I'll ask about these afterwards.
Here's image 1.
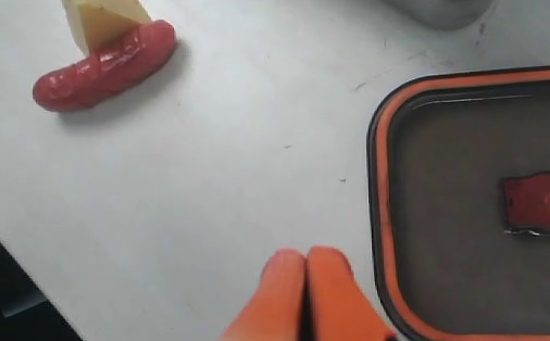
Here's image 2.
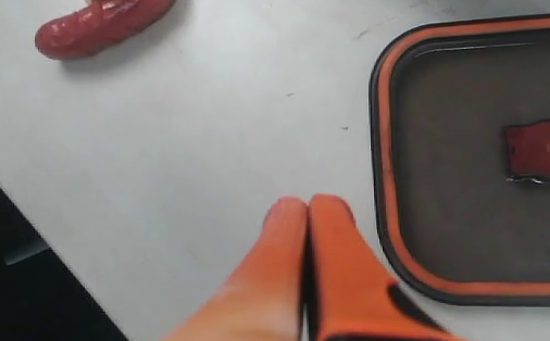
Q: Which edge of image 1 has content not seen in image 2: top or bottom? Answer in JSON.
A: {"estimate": "top"}
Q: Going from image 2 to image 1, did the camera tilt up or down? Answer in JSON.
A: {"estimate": "up"}
